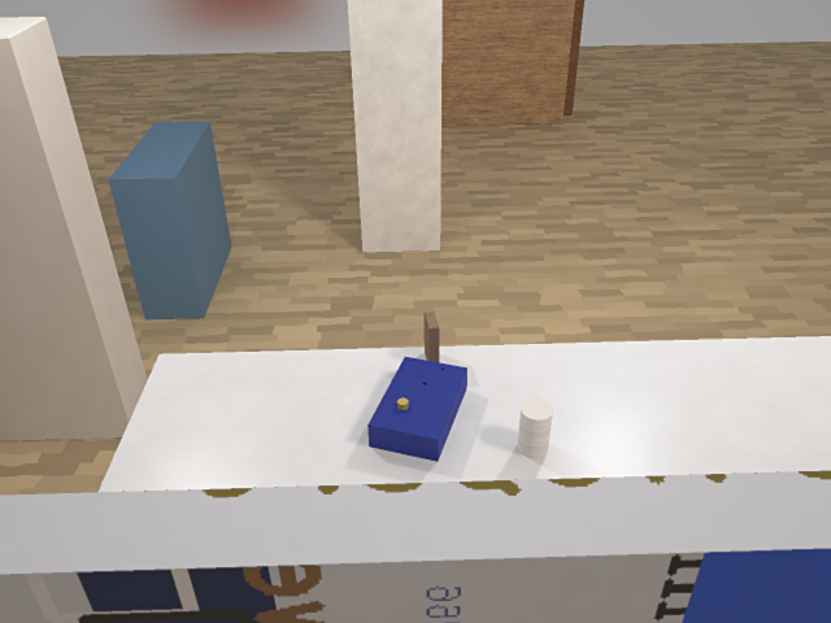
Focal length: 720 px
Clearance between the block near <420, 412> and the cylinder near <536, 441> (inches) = 3
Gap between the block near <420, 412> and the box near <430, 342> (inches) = 1
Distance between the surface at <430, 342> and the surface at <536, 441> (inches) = 8
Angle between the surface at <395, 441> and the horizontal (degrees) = 90
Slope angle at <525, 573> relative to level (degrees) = 90
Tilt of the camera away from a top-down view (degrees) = 56
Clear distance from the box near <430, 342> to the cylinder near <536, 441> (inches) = 7
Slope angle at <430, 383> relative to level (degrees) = 1
